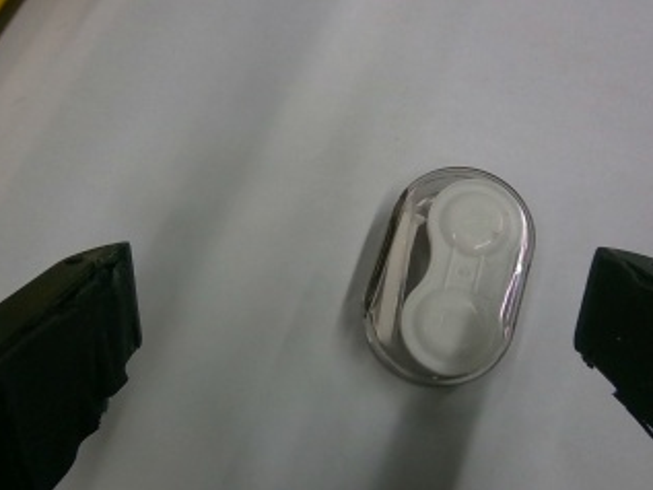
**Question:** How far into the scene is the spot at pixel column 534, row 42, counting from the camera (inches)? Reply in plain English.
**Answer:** From the viewpoint of this photo, the spot at pixel column 534, row 42 is 6.5 in away.

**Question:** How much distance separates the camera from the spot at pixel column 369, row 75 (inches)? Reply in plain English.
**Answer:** The range from the camera to the spot at pixel column 369, row 75 is 6.5 in.

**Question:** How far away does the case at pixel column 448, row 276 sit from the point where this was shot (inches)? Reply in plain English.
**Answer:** The case at pixel column 448, row 276 lies at roughly 4.9 in from the camera.

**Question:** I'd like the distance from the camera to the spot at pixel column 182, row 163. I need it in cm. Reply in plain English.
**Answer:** The spot at pixel column 182, row 163 sits 16.1 cm from the camera.

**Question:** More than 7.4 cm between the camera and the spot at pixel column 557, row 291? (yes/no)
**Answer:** yes

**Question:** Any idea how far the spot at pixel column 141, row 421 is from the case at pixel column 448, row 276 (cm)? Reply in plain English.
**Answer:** The segment joining the spot at pixel column 141, row 421 and the case at pixel column 448, row 276 has a length of 10.2 cm.

